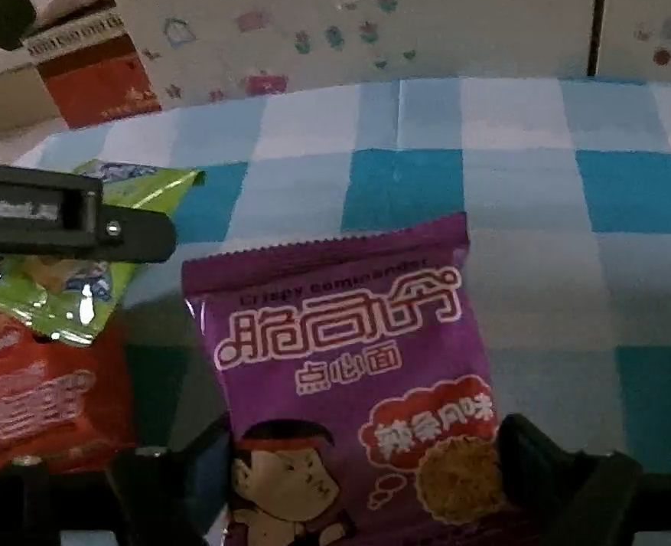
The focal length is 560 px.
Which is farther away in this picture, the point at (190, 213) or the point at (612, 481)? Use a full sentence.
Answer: Between the point at (190, 213) and the point at (612, 481), the one lying at greater depth is the point at (190, 213).
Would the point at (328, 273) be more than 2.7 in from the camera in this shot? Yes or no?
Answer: yes
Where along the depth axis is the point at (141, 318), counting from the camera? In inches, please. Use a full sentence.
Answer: Looking through the camera, the point at (141, 318) is about 9.5 in away.
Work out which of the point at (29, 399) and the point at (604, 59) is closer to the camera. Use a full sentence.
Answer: Of the point at (29, 399) and the point at (604, 59), the lower depth value goes to the point at (29, 399).
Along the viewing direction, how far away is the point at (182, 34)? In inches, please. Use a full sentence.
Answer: The camera is separated from the point at (182, 34) by 11.7 in.
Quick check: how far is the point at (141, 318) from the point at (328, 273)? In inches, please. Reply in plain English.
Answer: Straight-line distance, the point at (141, 318) to the point at (328, 273): 5.3 in.
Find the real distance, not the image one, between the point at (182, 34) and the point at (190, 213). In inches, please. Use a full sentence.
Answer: A string stretched from the point at (182, 34) to the point at (190, 213) would measure 4.3 in.
